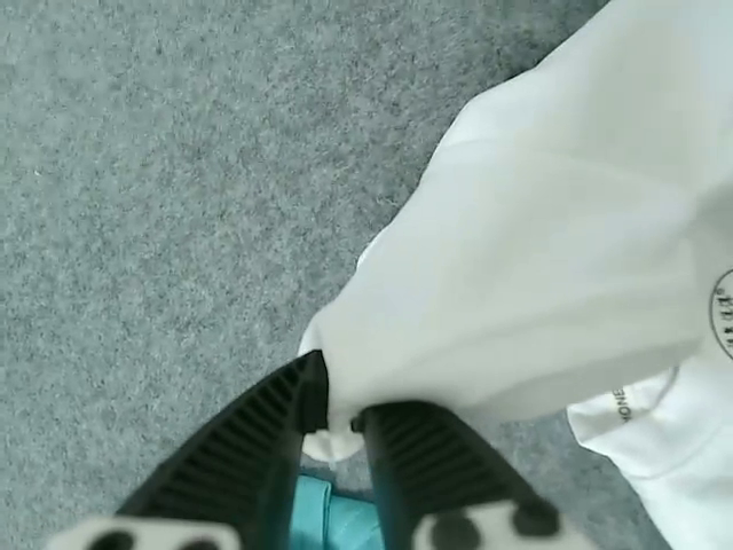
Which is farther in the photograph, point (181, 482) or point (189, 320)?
point (189, 320)

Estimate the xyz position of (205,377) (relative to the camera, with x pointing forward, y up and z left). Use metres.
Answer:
(0.234, -0.048, 0.068)

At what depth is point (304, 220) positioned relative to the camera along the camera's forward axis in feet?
0.704

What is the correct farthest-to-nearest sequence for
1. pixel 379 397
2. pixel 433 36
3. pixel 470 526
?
pixel 433 36, pixel 379 397, pixel 470 526

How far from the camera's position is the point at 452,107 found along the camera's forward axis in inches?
7.62

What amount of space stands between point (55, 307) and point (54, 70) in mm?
112

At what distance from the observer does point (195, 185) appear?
22.8 cm

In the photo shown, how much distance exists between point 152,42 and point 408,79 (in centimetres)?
11.5

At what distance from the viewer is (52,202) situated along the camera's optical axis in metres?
0.250

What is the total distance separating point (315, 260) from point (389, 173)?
0.153ft

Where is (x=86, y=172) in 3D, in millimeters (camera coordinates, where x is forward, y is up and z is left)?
(244, 46, 126)

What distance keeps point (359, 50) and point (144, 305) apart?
5.71 inches

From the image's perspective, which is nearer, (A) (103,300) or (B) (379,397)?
(B) (379,397)

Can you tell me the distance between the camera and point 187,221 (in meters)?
0.231

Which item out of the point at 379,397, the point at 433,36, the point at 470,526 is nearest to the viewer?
the point at 470,526

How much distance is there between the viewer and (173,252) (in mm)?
233

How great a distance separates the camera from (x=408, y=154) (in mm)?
200

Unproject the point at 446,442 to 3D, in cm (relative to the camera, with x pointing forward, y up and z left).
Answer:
(9.8, -3.2, -1.7)

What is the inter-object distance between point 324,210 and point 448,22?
83mm

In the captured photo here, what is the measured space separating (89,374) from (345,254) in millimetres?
143

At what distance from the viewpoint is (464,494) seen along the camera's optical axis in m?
0.085

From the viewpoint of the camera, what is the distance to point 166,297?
0.774 feet
